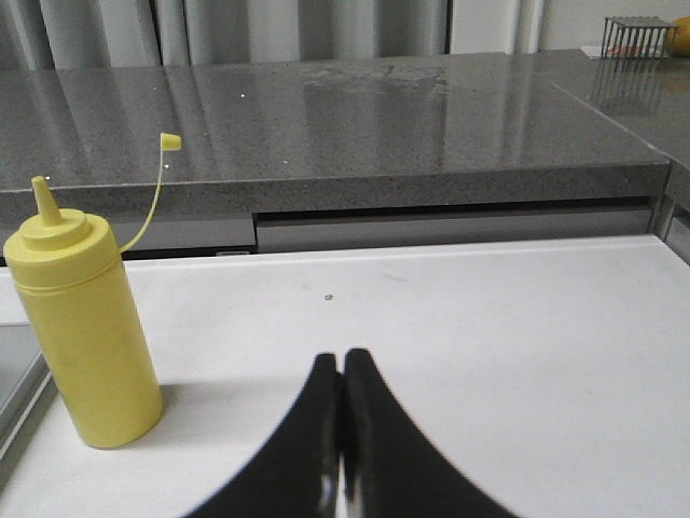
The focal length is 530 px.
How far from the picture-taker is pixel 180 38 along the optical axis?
1.073 metres

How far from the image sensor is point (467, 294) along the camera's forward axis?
53.8 cm

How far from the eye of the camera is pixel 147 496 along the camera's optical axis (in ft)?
1.169

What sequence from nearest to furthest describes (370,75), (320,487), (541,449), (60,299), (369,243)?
(320,487) < (60,299) < (541,449) < (369,243) < (370,75)

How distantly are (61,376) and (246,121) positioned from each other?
18.97 inches

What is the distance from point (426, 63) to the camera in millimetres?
1048

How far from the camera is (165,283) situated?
57.4 centimetres

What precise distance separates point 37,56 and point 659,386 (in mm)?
1206

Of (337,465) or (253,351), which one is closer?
(337,465)

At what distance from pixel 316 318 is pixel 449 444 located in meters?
0.179

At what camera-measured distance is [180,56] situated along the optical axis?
108.9cm

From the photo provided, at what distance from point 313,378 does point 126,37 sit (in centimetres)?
114.8

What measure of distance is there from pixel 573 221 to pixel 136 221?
50.0cm

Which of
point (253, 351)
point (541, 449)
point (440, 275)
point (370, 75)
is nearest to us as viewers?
point (541, 449)

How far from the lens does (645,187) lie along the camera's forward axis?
0.588m

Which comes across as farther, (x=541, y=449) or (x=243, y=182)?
(x=243, y=182)

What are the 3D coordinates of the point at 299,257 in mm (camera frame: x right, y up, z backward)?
(-49, -12, -610)

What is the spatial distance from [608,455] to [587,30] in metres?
0.994

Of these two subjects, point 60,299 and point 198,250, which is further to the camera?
point 198,250

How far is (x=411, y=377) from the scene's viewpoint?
44.2 centimetres

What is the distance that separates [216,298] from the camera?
54.7 centimetres

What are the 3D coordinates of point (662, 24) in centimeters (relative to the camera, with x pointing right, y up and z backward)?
(57.4, 39.7, -95.6)

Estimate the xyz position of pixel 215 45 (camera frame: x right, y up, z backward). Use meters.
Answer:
(-0.260, 0.412, -1.098)
